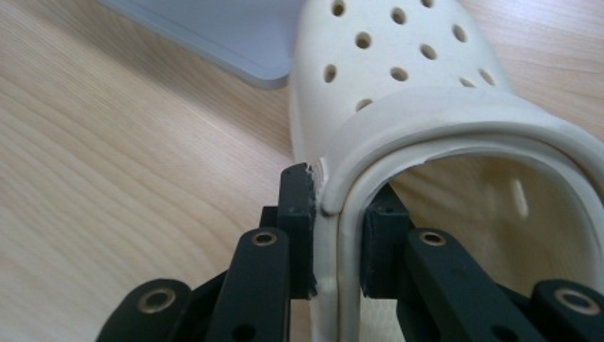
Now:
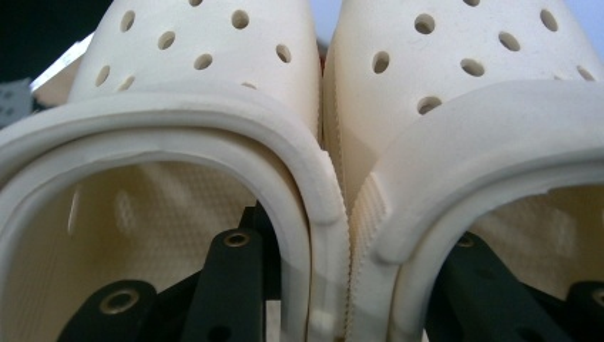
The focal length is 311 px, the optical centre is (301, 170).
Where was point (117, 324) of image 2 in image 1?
on the gripper
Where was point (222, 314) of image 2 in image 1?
on the gripper
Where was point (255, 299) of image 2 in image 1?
on the gripper
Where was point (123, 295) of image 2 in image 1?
on the gripper
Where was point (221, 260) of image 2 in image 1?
on the gripper
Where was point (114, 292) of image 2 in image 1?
on the gripper
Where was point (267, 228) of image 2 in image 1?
on the gripper
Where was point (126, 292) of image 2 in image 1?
on the gripper
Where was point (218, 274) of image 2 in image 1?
on the gripper
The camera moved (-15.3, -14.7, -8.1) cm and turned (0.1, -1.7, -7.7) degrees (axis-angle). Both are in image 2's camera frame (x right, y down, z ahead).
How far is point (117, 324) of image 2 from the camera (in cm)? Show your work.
Match in image 1: it moves with the camera, so can't triangulate
Depth by eye ~ 5.2 cm
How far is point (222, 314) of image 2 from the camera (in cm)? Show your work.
Match in image 1: it moves with the camera, so can't triangulate
Depth by eye ~ 5.2 cm
